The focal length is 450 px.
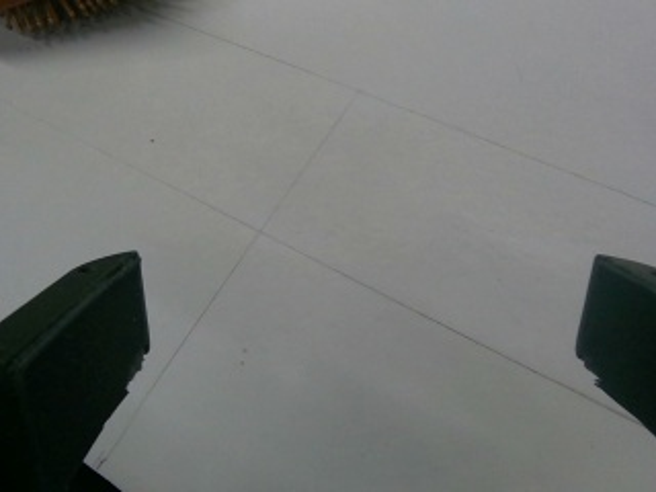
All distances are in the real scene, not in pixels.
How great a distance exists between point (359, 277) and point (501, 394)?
0.226ft

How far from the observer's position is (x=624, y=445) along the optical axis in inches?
6.17

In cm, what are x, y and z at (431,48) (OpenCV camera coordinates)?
(5.6, -10.8, 24.3)

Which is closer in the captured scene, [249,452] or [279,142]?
[249,452]

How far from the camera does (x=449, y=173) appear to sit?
0.208 metres

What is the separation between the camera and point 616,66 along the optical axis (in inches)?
9.18

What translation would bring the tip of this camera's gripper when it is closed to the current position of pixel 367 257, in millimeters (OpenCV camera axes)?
(10, -2, 78)

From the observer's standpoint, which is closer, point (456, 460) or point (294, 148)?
point (456, 460)

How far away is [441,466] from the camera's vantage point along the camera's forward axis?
0.155 m

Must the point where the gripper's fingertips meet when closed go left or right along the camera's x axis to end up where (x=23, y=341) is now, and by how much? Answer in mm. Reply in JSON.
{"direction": "left", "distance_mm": 47}

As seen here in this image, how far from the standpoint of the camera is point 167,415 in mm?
164

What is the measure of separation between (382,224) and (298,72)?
0.330 feet

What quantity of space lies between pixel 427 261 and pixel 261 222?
7.4 centimetres

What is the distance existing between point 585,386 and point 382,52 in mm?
187

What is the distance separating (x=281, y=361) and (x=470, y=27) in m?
0.207

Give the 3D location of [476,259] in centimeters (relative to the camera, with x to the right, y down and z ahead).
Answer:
(6.3, 0.6, 18.9)

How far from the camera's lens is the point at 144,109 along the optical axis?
0.230 m

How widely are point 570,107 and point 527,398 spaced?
5.74 inches

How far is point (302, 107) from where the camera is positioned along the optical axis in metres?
0.227

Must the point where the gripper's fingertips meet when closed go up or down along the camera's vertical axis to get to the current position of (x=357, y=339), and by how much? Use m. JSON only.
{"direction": "down", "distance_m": 0.030}

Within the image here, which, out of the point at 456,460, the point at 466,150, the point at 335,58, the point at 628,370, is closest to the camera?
the point at 628,370

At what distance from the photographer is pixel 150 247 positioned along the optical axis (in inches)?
7.69

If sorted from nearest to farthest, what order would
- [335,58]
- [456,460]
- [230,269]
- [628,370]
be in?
[628,370], [456,460], [230,269], [335,58]

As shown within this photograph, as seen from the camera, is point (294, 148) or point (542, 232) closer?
point (542, 232)

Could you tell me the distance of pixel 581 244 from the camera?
0.191 metres

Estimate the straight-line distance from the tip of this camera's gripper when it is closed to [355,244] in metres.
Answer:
0.081

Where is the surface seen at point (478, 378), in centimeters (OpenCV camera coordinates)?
(5.6, 5.0, 16.8)
